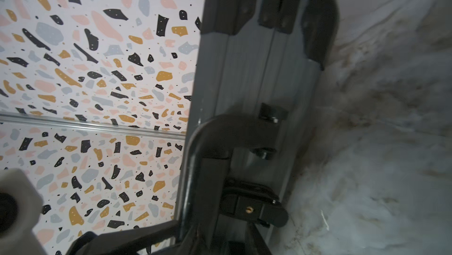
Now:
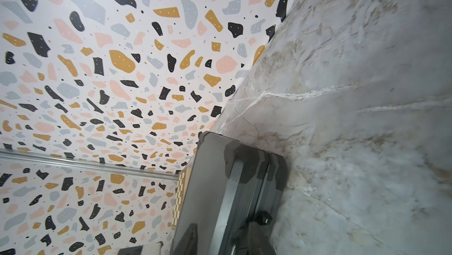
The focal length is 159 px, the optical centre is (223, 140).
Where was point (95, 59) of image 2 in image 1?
out of view
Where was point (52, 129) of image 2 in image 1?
[53, 88]
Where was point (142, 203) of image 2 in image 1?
[160, 164]
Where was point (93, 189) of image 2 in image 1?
[111, 150]
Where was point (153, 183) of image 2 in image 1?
[169, 144]
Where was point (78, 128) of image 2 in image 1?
[78, 85]
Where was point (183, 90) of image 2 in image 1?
[185, 17]
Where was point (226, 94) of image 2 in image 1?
hidden
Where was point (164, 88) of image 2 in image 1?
[160, 16]
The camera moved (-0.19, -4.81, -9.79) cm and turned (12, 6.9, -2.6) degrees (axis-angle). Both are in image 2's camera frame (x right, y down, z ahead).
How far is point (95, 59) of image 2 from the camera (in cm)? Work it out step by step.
In image 1: out of view, so can't triangulate
Depth by eye ≈ 44.1 cm
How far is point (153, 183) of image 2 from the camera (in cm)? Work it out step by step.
In image 1: (169, 144)
Lens distortion: small
Without the rotation = (169, 144) rotated by (-12, -6.9, 2.6) degrees = (144, 176)
Shift in x = 144 - 153 = -9 px, too small to triangulate
Depth by eye ≈ 90.1 cm
